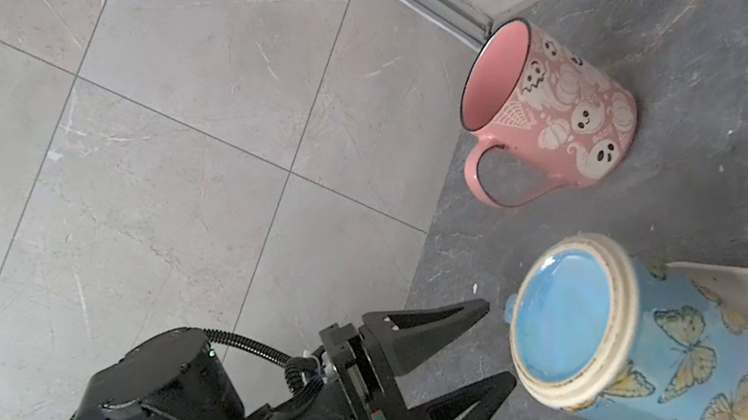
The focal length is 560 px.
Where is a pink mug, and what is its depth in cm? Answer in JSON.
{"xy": [542, 107], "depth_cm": 40.5}
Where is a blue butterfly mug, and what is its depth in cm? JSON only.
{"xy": [636, 353], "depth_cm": 24.9}
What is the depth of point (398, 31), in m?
0.778
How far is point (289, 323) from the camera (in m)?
0.732
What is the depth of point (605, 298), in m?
0.260
